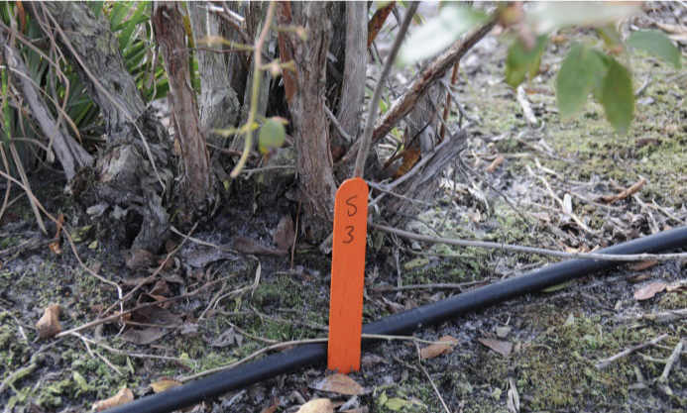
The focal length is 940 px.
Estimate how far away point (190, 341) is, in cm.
66.3
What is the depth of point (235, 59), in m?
0.718
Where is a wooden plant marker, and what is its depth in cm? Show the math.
Location: (347, 276)
Edge pixels: (343, 371), (353, 179)
Span in the image = √((353 - 343)² + (371 - 179)²) = 192 px
Actual span ≈ 12.6 cm
Distance from the camera = focal length × actual span / span in the image = 940 × 12.6 / 192 = 61.7 cm
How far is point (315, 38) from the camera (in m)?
0.595
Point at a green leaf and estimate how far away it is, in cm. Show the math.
Location: (439, 33)
Edge pixels: (399, 59), (476, 10)
Span in the image = √((476 - 399)² + (59 - 10)²) = 91 px
Actual span ≈ 3.9 cm
Distance from the camera = focal length × actual span / span in the image = 940 × 3.9 / 91 = 40.3 cm
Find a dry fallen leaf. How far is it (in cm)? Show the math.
Location: (338, 385)
Edge pixels: (310, 384), (364, 388)
Span in the image = √((364 - 310)² + (388 - 384)²) = 54 px
Actual span ≈ 3.7 cm
Distance from the camera = focal length × actual span / span in the image = 940 × 3.7 / 54 = 64.4 cm
